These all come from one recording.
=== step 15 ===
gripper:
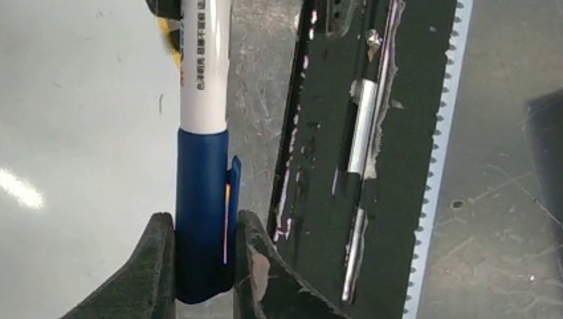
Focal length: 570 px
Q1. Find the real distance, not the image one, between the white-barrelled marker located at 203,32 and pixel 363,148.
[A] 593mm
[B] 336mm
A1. [B] 336mm

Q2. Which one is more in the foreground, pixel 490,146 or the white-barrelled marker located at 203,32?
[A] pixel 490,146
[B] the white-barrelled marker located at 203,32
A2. [B] the white-barrelled marker located at 203,32

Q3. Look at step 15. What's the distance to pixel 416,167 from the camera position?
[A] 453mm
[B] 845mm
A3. [A] 453mm

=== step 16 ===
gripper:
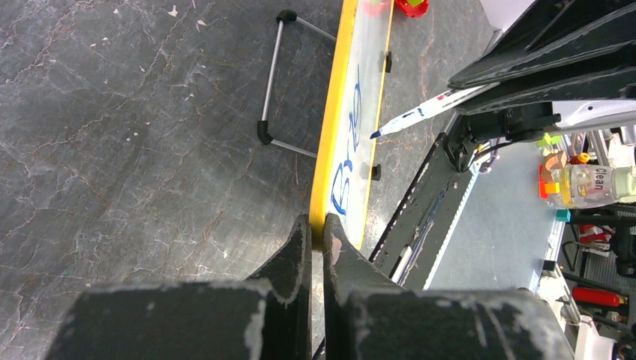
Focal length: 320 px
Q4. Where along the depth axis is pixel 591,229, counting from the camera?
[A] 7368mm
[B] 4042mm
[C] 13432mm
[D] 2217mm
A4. [B] 4042mm

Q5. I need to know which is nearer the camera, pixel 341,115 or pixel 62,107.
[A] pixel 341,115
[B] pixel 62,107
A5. [A] pixel 341,115

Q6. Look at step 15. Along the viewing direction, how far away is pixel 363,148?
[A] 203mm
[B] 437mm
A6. [B] 437mm

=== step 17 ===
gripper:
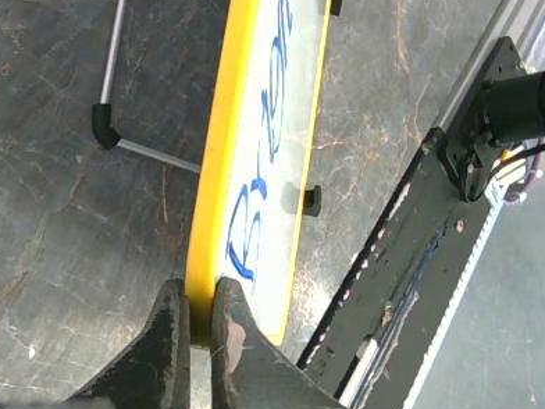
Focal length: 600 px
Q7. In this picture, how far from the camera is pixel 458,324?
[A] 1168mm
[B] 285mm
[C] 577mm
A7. [C] 577mm

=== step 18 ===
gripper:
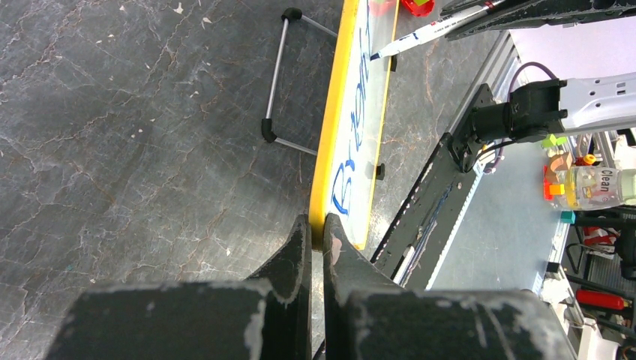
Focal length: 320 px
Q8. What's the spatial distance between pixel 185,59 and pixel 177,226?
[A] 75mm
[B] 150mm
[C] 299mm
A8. [B] 150mm

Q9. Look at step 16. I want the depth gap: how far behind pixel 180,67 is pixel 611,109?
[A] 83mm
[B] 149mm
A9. [B] 149mm

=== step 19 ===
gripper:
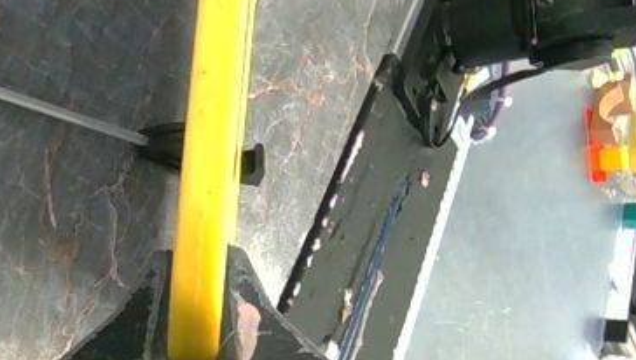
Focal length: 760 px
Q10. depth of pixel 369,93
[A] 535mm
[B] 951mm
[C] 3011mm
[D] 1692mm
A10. [A] 535mm

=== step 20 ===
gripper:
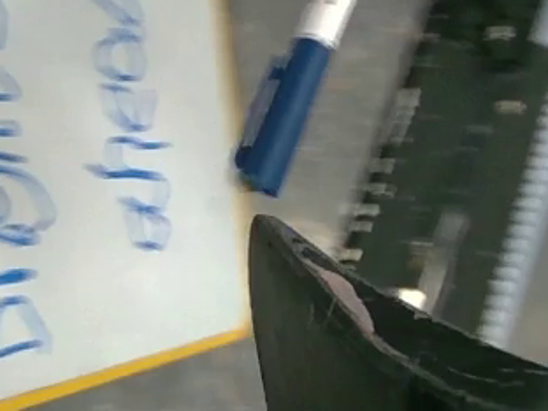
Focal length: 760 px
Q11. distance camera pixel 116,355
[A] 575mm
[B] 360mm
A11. [B] 360mm

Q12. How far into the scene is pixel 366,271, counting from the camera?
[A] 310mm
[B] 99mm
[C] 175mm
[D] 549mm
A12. [D] 549mm

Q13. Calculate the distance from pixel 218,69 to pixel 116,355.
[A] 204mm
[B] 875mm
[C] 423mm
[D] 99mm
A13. [A] 204mm

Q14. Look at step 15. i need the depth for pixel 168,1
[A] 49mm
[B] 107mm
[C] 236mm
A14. [B] 107mm

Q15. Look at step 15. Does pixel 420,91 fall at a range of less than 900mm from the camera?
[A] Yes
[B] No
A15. [A] Yes

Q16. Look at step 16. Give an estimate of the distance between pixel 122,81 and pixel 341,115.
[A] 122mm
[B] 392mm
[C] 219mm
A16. [C] 219mm

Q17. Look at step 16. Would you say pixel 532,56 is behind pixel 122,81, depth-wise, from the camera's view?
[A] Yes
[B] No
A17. [B] No

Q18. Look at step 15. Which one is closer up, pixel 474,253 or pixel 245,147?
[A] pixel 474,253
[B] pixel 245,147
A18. [B] pixel 245,147

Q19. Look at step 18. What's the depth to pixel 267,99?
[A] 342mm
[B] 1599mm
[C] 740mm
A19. [A] 342mm

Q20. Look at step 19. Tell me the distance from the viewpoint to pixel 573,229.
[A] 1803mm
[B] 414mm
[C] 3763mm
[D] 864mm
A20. [D] 864mm

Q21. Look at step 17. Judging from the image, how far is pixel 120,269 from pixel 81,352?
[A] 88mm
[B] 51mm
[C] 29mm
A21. [B] 51mm

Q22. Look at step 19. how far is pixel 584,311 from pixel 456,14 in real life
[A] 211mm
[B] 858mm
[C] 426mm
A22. [C] 426mm

